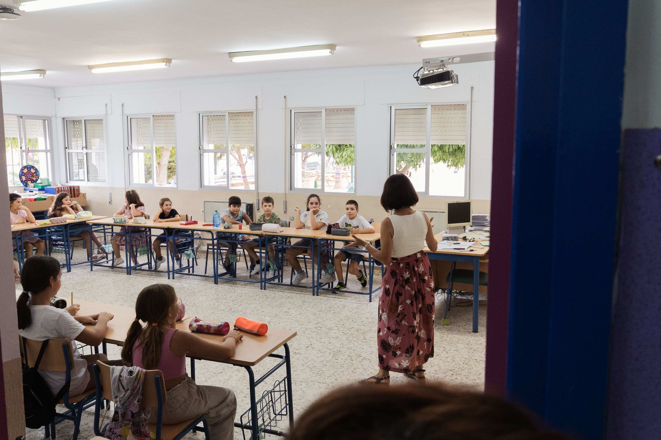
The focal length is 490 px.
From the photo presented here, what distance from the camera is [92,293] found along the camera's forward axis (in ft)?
20.9

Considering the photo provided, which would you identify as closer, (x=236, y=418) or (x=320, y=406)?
(x=320, y=406)

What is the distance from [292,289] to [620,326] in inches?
242

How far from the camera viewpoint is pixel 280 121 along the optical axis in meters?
8.32

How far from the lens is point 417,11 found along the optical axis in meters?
4.66

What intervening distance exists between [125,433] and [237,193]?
6.67 metres

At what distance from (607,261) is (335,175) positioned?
7656mm

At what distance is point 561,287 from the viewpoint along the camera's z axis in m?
0.59

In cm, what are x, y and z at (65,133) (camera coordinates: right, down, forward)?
(-558, -183, 1035)

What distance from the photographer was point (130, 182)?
9703 mm

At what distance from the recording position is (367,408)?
1.16ft

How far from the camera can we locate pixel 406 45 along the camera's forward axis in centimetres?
621

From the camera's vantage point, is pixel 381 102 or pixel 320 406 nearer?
pixel 320 406

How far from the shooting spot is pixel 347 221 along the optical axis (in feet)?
22.6

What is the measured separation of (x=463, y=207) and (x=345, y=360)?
2.91m

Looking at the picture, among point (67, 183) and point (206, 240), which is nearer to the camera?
point (206, 240)

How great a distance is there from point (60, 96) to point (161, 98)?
2.66m

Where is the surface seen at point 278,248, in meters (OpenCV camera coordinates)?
(-0.74, 0.40, 7.00)

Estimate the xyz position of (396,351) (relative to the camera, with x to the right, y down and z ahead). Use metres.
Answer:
(0.48, 0.95, 3.53)

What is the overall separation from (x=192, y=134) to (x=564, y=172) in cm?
900

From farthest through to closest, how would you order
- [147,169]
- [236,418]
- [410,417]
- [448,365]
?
1. [147,169]
2. [448,365]
3. [236,418]
4. [410,417]

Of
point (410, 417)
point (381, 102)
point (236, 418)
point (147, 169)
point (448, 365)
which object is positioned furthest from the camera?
point (147, 169)

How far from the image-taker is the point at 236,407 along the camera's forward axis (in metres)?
2.96
